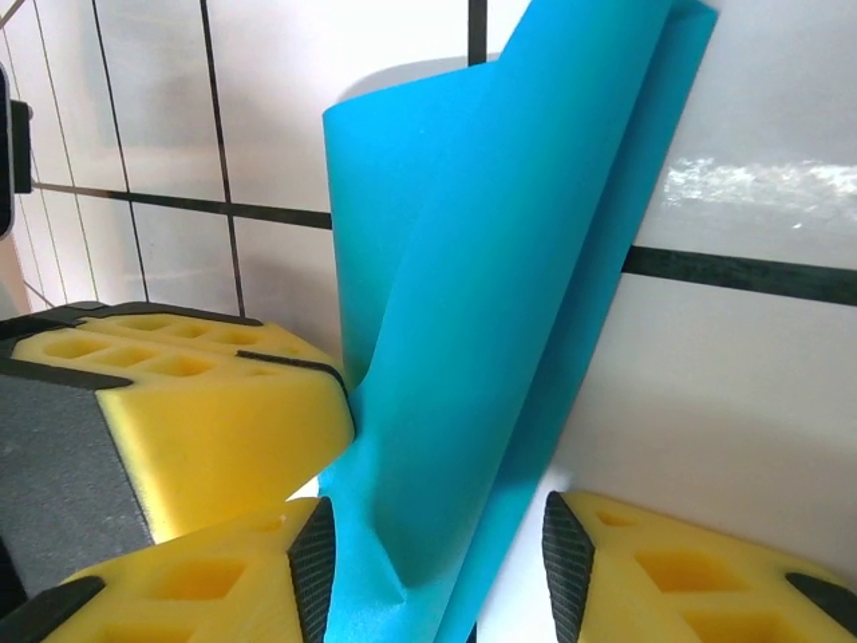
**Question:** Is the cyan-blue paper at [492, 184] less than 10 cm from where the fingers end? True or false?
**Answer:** true

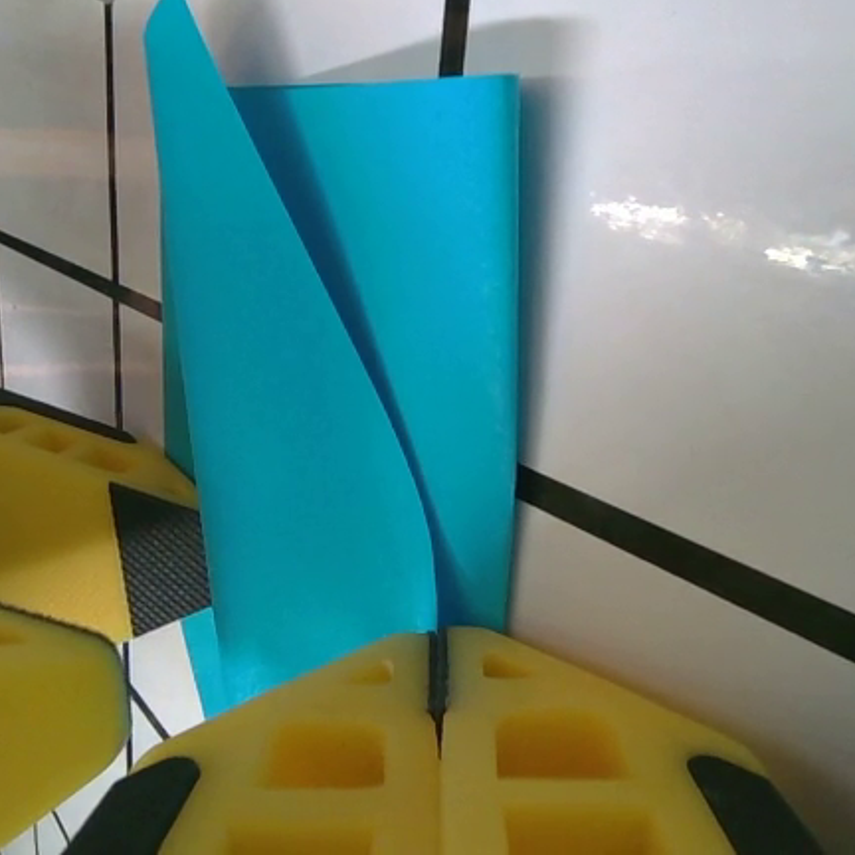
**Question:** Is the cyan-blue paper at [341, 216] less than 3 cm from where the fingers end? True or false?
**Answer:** false

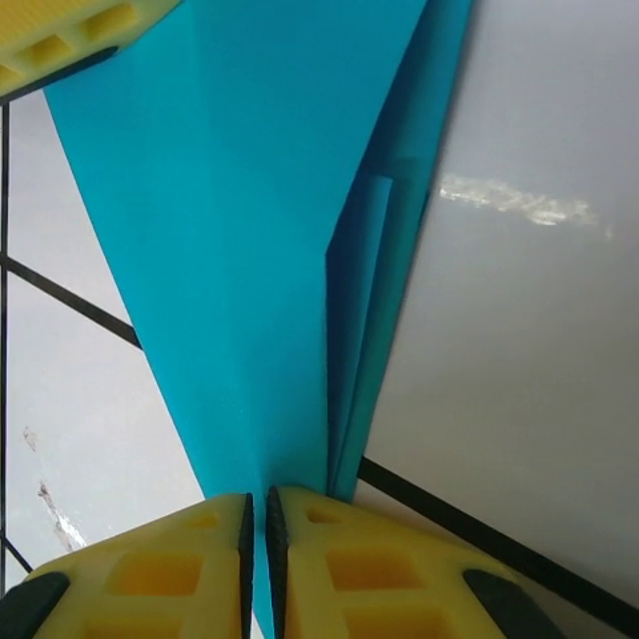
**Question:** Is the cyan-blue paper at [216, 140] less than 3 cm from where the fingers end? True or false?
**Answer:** false

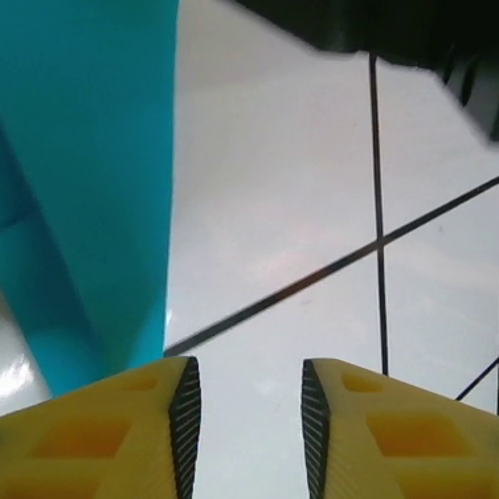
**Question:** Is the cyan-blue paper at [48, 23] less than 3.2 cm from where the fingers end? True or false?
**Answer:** false

